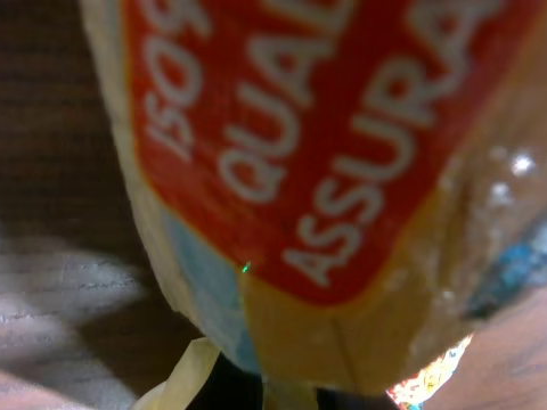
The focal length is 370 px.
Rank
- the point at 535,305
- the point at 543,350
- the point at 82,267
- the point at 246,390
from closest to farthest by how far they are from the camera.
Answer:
the point at 246,390 → the point at 82,267 → the point at 535,305 → the point at 543,350

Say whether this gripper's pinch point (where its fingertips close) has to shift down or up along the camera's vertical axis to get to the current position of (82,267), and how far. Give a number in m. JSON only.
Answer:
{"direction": "up", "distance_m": 0.021}

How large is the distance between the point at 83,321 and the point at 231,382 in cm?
4.9

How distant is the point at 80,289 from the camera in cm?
8.4

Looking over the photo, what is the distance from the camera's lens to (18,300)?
0.081 meters

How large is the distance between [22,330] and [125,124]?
2.17 inches

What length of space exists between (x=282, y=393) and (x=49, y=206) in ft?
0.192

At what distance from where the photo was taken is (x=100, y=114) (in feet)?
0.227

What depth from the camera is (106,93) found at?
0.068 metres

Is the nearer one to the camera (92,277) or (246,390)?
(246,390)

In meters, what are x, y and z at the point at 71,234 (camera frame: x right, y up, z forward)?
(-0.043, -0.006, 0.078)

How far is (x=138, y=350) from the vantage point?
0.328 feet

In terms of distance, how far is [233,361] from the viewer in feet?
0.217

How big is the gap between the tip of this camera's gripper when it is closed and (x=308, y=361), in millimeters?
26

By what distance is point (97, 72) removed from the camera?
0.066 metres

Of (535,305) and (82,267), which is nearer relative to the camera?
(82,267)

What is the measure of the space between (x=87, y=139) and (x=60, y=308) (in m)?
0.041

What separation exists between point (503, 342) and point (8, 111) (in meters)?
0.202

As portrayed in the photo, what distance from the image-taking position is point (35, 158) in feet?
0.227

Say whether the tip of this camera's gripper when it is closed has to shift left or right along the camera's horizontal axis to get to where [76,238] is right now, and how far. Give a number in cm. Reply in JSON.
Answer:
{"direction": "left", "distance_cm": 4.3}

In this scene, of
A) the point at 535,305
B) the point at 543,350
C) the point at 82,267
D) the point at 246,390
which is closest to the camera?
the point at 246,390

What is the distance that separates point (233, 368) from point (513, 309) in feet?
0.483

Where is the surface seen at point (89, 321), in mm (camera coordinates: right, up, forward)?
(-45, -28, 90)

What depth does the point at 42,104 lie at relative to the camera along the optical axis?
6.5cm

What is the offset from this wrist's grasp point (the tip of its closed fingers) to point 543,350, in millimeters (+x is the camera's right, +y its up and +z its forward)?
(139, -41, 93)

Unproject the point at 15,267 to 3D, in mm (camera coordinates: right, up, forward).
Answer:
(-54, -13, 77)

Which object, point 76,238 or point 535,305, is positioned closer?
point 76,238
